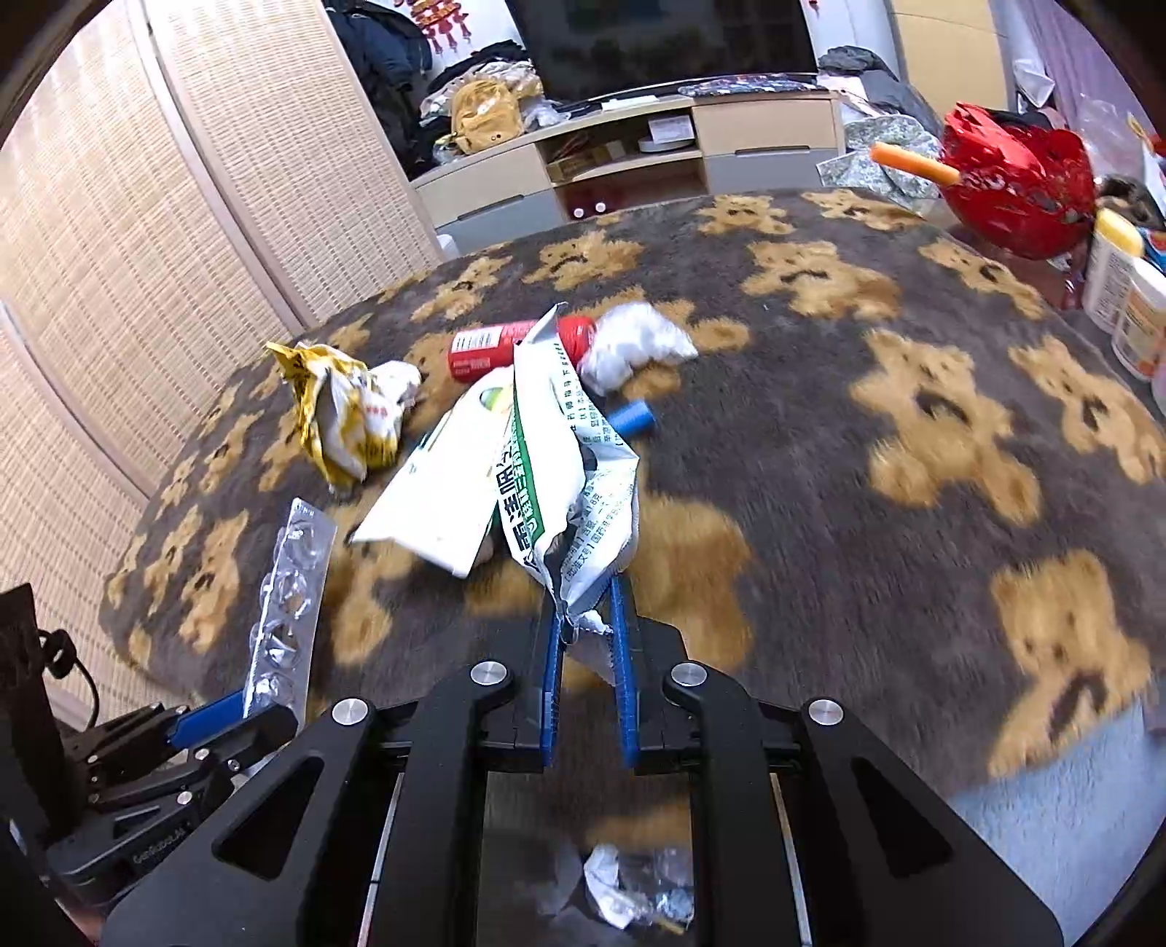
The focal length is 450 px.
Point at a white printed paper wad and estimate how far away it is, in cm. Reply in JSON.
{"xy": [556, 497], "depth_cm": 10.6}
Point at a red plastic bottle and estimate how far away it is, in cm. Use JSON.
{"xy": [479, 350], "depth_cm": 25.3}
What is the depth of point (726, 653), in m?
0.139
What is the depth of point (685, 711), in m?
0.070
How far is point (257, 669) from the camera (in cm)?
14.7
